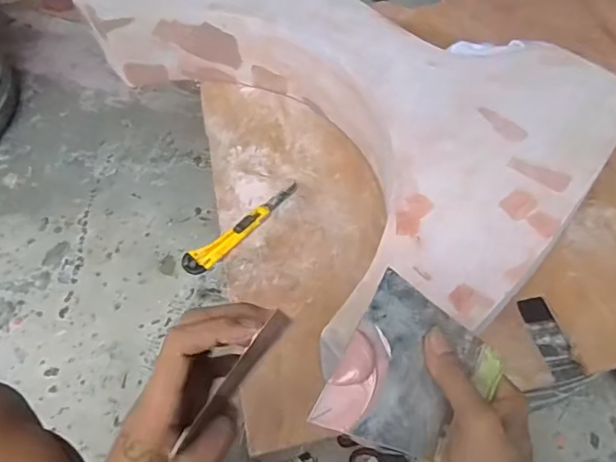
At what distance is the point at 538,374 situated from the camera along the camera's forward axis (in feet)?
1.782

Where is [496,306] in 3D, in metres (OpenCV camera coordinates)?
(0.183, 0.073, 0.452)

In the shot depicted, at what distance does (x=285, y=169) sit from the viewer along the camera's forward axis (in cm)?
75.4

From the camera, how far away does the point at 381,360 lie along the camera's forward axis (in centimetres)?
31.7

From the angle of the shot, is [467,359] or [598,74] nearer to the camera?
[467,359]

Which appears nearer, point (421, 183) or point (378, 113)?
point (421, 183)

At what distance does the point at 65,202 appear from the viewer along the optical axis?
1104mm

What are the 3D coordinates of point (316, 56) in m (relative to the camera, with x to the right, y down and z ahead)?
(0.016, -0.267, 0.734)

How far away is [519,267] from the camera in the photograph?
1.556ft

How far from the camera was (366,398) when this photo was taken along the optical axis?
0.998 ft

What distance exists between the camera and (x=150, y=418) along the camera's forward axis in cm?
26.6

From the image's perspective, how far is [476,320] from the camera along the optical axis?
0.446 m

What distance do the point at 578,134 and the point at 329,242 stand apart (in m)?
0.344

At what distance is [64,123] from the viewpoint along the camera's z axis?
4.191 feet

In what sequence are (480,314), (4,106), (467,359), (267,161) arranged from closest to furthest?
(467,359) < (480,314) < (267,161) < (4,106)

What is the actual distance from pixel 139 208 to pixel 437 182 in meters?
0.756

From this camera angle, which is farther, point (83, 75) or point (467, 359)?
point (83, 75)

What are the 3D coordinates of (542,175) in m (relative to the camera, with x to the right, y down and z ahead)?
(0.274, -0.064, 0.541)

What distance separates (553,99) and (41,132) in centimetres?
120.0

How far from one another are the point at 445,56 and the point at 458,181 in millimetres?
231

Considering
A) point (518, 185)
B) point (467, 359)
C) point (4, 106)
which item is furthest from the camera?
point (4, 106)

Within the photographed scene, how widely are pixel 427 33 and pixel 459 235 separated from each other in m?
0.671

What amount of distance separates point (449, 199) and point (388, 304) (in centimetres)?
23.7
